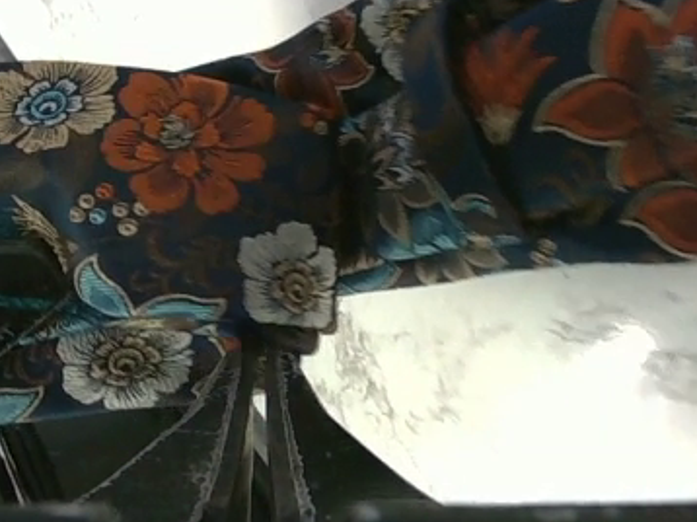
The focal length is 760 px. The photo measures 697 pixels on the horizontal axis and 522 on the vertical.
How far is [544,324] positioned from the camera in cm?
16.5

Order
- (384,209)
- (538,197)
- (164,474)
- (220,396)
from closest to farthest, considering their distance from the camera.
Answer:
(164,474), (220,396), (538,197), (384,209)

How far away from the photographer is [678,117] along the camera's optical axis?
115 mm

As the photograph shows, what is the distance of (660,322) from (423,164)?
5.1 centimetres

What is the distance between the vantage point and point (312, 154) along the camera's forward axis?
0.494 ft

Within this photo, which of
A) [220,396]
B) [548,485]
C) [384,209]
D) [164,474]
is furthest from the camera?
[548,485]

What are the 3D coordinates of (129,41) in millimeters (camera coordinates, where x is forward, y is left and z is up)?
(281, 83, 83)

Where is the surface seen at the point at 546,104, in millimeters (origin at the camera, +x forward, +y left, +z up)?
(129, -32, 26)

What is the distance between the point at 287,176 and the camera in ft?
0.48

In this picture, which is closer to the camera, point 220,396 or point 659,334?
point 220,396

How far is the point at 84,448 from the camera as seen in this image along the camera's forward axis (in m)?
0.31

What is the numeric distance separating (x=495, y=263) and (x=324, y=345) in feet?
0.33

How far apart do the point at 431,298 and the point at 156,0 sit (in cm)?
14.4

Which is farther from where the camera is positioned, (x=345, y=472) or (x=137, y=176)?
(x=137, y=176)

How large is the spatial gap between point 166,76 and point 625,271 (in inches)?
3.64

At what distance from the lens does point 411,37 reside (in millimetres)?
145

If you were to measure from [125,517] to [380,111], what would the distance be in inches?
4.18

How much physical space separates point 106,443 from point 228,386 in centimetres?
22.3

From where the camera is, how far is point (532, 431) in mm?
178

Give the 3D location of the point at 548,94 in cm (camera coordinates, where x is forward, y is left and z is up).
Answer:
(12.8, -3.2, 2.7)

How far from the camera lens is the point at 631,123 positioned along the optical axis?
4.74 inches

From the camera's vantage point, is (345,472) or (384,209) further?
(384,209)

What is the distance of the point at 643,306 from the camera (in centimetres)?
14.5
